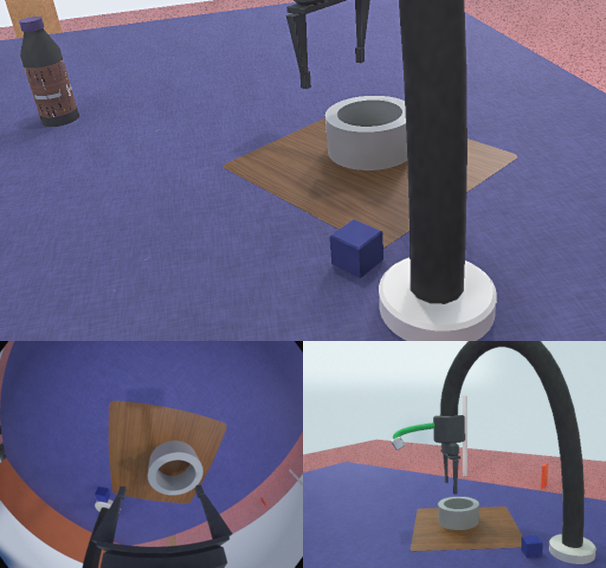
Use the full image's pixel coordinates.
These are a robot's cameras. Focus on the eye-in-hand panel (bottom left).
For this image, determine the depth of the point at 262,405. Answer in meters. Roughly 0.154 m from the viewpoint.
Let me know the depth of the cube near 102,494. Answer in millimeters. It's roughly 277 mm from the lens.
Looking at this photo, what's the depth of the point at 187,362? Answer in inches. It's 5.6 in away.
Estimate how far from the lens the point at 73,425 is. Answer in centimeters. 21.0 cm, roughly.
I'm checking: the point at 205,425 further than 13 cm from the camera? yes
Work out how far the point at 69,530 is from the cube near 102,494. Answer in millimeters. It's about 587 mm.
